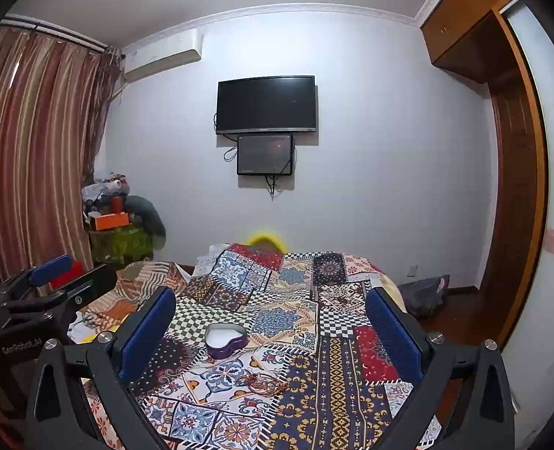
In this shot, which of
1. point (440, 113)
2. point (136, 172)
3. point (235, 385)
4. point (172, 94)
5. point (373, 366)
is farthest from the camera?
point (136, 172)

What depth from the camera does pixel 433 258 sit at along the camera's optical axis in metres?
1.56

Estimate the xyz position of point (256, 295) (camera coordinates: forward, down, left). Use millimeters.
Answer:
(767, 249, 72)

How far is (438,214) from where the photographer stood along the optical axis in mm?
1485

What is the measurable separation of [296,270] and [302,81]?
130.3cm

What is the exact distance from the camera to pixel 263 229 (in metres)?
1.71

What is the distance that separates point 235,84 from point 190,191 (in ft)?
3.03

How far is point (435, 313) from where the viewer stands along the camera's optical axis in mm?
1360

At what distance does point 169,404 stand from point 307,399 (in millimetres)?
218

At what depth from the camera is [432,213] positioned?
4.894 ft

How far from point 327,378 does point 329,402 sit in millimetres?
69

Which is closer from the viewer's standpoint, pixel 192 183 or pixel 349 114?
pixel 349 114

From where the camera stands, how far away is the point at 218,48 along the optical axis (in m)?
1.45

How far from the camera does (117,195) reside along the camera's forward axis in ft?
4.67

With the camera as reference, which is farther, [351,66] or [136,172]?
[136,172]

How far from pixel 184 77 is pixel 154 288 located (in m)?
1.70

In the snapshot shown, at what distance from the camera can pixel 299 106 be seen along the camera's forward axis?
4.684 ft

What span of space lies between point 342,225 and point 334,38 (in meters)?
1.53

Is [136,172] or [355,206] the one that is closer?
[355,206]

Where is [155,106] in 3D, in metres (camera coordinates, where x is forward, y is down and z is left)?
(1.618, -1.073, 1.087)

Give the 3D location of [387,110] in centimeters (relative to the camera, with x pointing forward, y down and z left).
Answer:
(139.4, -85.5, -83.8)

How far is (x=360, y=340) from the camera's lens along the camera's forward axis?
459mm

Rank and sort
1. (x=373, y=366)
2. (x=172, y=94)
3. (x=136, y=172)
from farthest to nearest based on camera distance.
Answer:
1. (x=136, y=172)
2. (x=172, y=94)
3. (x=373, y=366)
